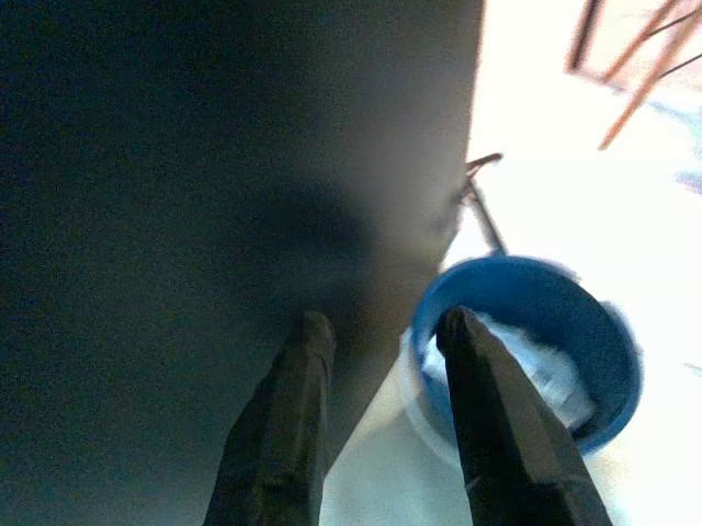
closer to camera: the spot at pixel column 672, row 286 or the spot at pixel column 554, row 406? spot at pixel column 554, row 406
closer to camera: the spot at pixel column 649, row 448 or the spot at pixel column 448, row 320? spot at pixel column 448, row 320
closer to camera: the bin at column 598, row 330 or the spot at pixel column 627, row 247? bin at column 598, row 330
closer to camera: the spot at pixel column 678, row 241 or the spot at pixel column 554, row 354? spot at pixel column 554, row 354
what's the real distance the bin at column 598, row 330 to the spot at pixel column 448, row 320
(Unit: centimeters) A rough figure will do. 65
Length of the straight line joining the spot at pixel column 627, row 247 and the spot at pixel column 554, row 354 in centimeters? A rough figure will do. 38
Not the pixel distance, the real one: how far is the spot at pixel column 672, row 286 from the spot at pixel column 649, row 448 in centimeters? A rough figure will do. 34
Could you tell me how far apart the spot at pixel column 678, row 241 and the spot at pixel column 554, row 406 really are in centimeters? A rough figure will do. 54
